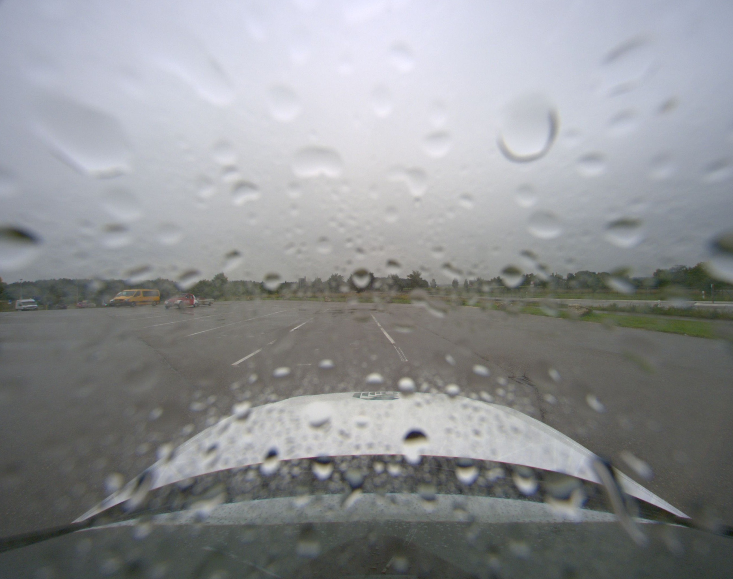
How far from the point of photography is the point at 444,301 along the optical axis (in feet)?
93.5

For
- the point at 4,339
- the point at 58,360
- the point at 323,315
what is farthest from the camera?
the point at 323,315

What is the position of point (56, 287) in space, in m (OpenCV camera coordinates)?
(-87.19, -0.25, 75.98)

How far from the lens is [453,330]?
9.96 metres

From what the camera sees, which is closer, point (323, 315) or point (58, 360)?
point (58, 360)

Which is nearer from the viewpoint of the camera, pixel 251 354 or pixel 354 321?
pixel 251 354

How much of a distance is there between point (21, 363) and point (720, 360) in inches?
579

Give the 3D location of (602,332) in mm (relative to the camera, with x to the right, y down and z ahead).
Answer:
(7183, 1356, 8549)

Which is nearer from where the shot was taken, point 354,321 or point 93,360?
point 93,360

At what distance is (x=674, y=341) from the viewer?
6.90 m

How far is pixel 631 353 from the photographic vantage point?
5.86 metres

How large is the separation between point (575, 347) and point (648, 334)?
324cm

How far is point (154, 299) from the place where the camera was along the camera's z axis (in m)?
38.3

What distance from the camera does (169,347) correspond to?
25.5 ft

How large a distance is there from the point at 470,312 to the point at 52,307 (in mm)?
104691

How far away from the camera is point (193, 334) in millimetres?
10283

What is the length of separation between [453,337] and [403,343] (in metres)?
1.69

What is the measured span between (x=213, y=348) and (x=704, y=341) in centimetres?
1275

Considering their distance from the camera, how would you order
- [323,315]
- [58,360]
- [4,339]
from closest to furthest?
[58,360]
[4,339]
[323,315]

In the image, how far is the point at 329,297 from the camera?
39.0 meters

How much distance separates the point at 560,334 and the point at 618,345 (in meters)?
1.79

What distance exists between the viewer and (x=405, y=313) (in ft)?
57.1

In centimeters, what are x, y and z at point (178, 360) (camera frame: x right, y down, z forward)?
(-439, 161, 622)
